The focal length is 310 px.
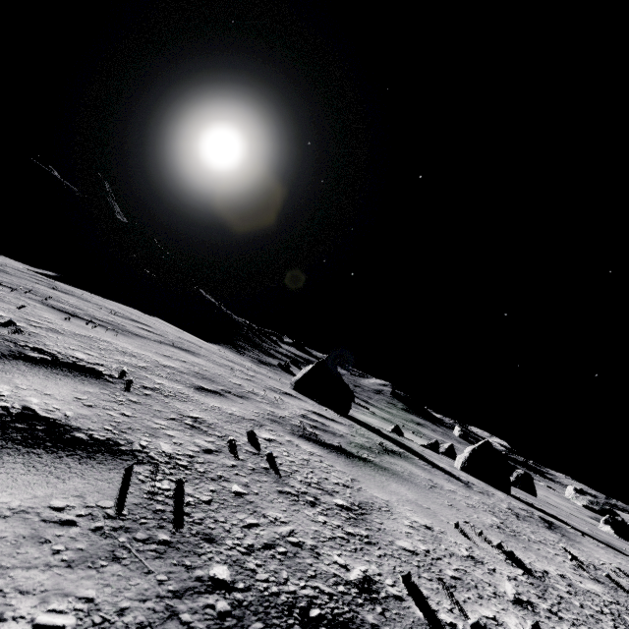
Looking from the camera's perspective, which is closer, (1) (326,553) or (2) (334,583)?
(2) (334,583)

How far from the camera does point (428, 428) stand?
7206 centimetres

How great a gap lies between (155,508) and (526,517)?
4600 millimetres

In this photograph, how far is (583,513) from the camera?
92.2 feet

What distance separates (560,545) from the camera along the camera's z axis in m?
2.82

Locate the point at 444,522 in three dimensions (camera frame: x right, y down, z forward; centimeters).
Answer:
(90, 143, 216)

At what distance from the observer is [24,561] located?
0.69m

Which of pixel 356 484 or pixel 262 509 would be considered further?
pixel 356 484

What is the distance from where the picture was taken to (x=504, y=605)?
134 cm

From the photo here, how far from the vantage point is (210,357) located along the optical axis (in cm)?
647

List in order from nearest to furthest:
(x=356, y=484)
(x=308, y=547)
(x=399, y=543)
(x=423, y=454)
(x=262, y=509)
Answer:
(x=308, y=547) < (x=262, y=509) < (x=399, y=543) < (x=356, y=484) < (x=423, y=454)

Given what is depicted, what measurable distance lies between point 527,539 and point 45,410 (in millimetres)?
3662

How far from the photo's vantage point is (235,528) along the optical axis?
3.64 feet

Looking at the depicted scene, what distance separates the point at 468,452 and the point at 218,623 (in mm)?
7168

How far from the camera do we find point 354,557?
4.04 ft

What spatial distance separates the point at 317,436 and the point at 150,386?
67.1 inches

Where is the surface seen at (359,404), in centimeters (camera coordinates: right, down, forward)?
(550, 1106, 3869)

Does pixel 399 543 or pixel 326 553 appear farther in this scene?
pixel 399 543

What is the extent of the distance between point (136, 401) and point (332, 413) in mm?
4539

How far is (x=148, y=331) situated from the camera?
6.42m

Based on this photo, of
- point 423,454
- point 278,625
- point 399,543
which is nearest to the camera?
point 278,625

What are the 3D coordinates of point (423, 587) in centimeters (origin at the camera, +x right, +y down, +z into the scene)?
(42, 106, 123)

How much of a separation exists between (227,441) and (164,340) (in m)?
4.86
